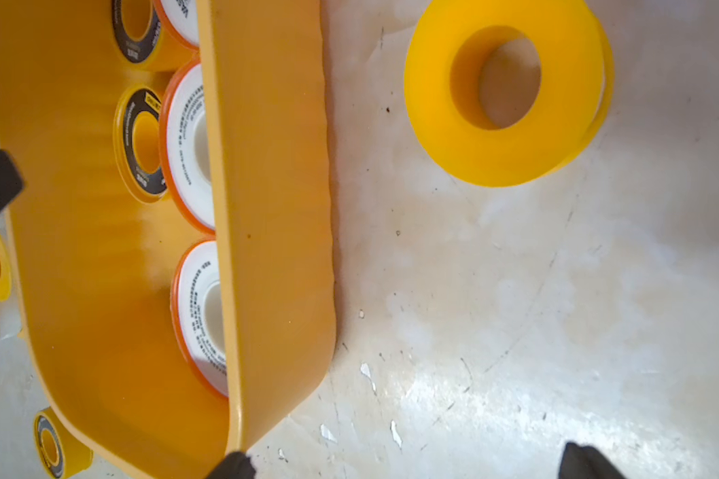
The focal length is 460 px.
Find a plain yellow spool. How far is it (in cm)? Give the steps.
Location: (508, 1)
Endpoints: (408, 115), (603, 30)
Apparent size = sqrt((603 - 408)^2 + (115 - 30)^2) = 213 px
Physical size ≈ 5.9 cm
Depth = focal length * physical size / apparent size = 460 * 5.9 / 213 = 12.7 cm
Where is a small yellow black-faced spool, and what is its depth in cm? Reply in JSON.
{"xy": [64, 454], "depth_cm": 34.6}
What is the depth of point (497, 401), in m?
0.172
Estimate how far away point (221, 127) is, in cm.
13.9
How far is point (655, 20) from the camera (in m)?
0.130
